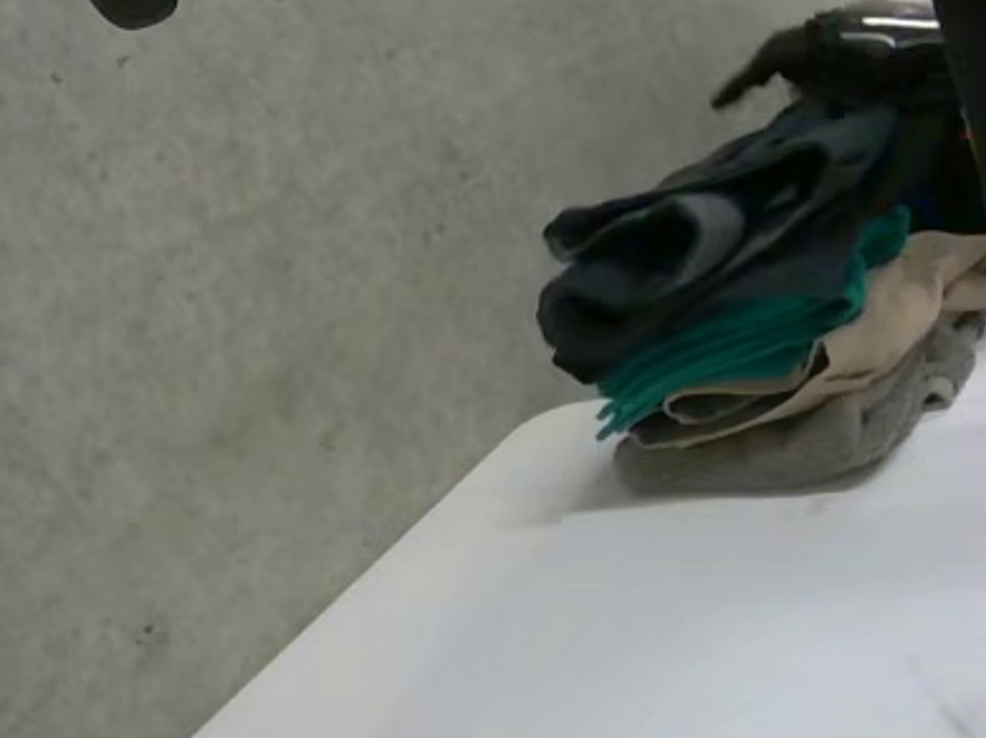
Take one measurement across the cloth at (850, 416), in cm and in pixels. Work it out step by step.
Real span ≈ 23.0 cm
Endpoints: (645, 492), (970, 372)
Span in pixels = sqrt((970 - 645)^2 + (492 - 372)^2) = 346 px
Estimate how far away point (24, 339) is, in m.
0.645
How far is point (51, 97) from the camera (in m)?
0.699
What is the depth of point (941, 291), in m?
0.638
